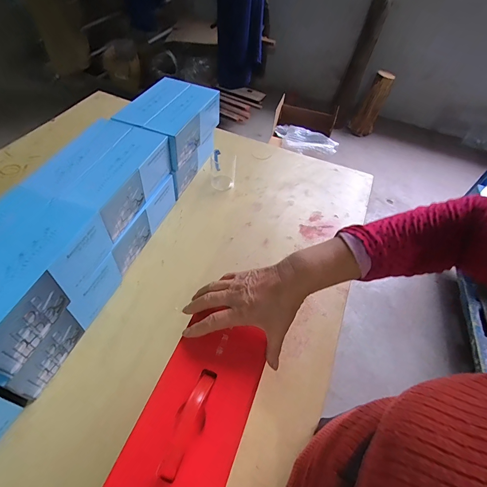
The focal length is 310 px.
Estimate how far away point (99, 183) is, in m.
0.69
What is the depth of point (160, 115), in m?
0.88
